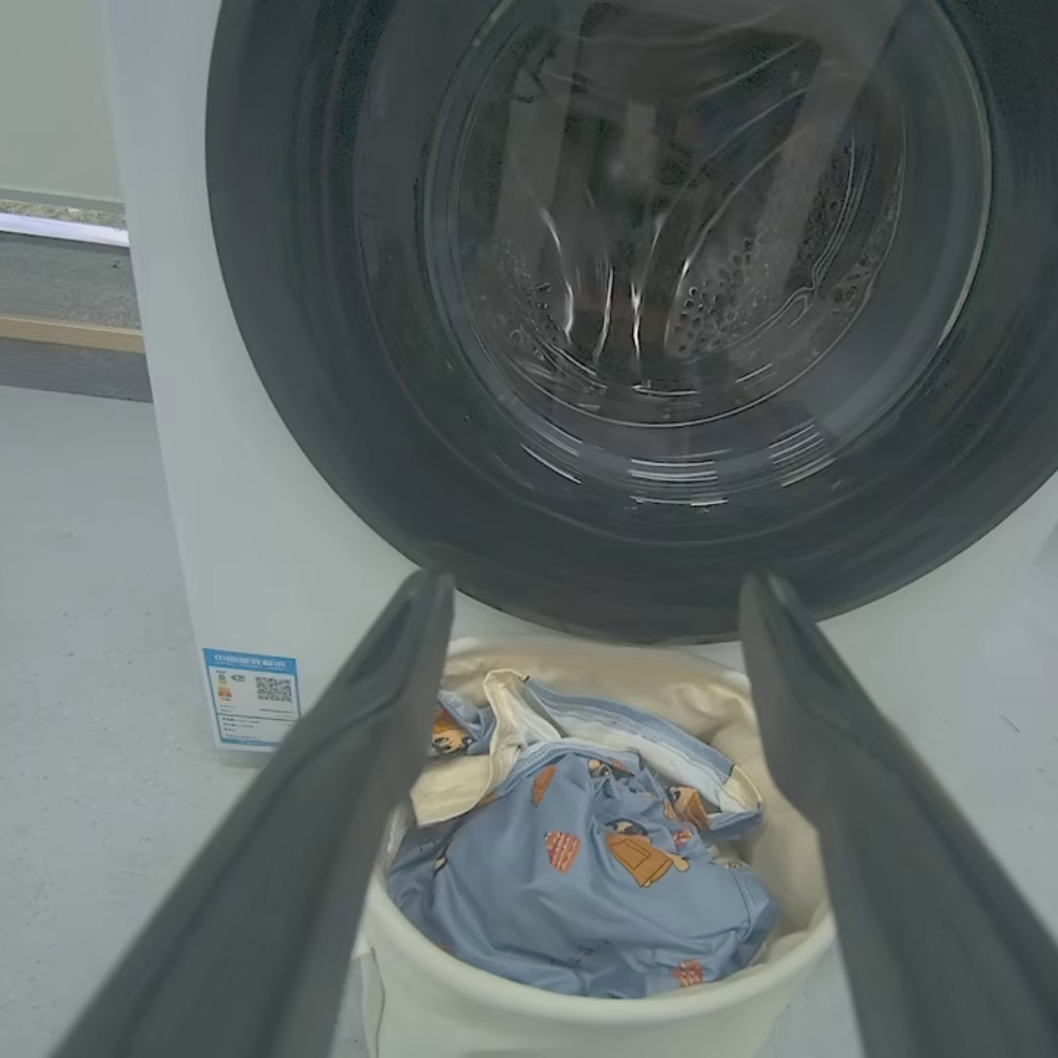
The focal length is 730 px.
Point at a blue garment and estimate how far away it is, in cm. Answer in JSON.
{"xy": [565, 886], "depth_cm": 37.9}
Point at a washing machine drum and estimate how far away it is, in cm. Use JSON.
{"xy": [701, 269], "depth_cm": 44.1}
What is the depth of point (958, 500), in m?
0.442
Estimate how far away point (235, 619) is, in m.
0.517
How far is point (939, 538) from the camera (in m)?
0.454
